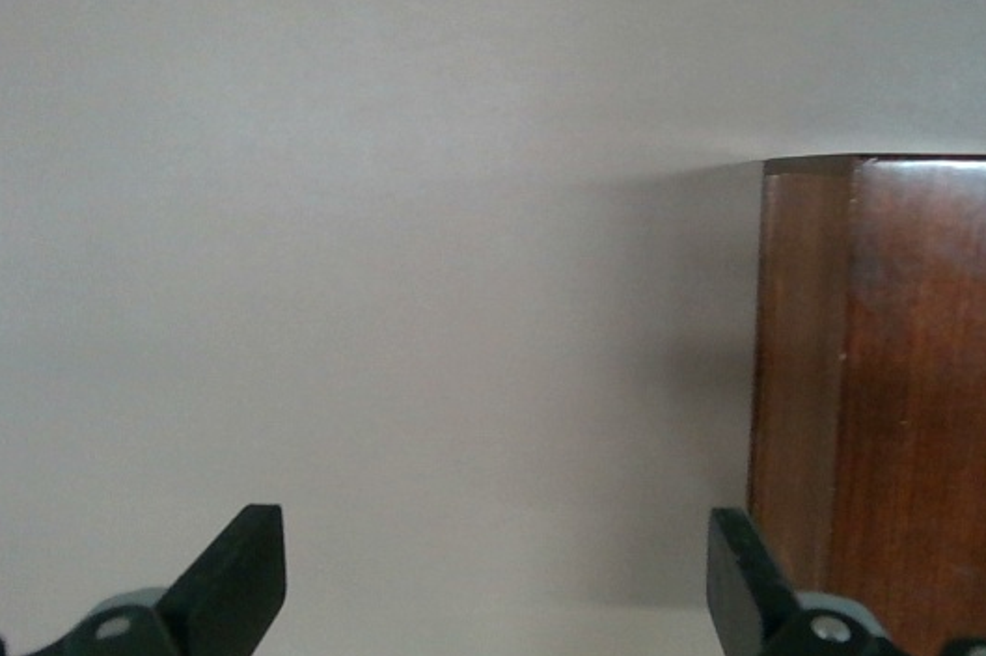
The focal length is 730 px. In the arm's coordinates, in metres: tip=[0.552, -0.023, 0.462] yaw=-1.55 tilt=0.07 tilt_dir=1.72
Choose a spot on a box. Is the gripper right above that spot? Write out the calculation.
Box: pixel (945, 414)
Spot straight below the gripper: (568, 291)
Gap right in the picture ≈ 0.221 m
Gap up in the picture ≈ -0.048 m
Picture right, in the arm's axes = (cos(yaw), sin(yaw)) = (cos(-1.55), sin(-1.55)) = (0.021, -1.000)
Picture up, in the arm's axes = (-sin(yaw), cos(yaw)) = (1.000, 0.021)
Move = gap right × picture right + gap up × picture up = 0.221 × (0.021, -1.000) + (-0.048) × (1.000, 0.021) = (-0.043, -0.222) m
Goal = tip + move = (0.552, -0.023) + (-0.043, -0.222) = (0.509, -0.245) m
Length of the move = √((-0.043)² + (-0.222)²) = 0.226 m
Lined up (within 0.02 m)? 0.226 ≥ 0.02, so no
